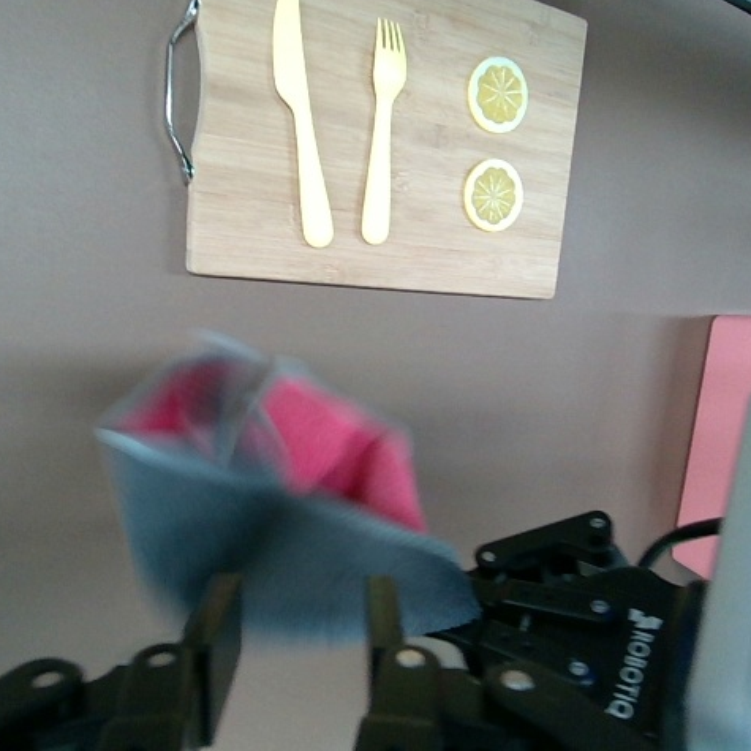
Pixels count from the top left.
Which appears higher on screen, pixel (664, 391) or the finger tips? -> pixel (664, 391)
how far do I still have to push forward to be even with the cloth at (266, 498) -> 0.4 in
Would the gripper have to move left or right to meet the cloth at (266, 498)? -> left
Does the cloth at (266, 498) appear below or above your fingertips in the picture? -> above
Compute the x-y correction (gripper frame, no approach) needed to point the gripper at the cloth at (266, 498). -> 0.4 in left and 1.1 in up
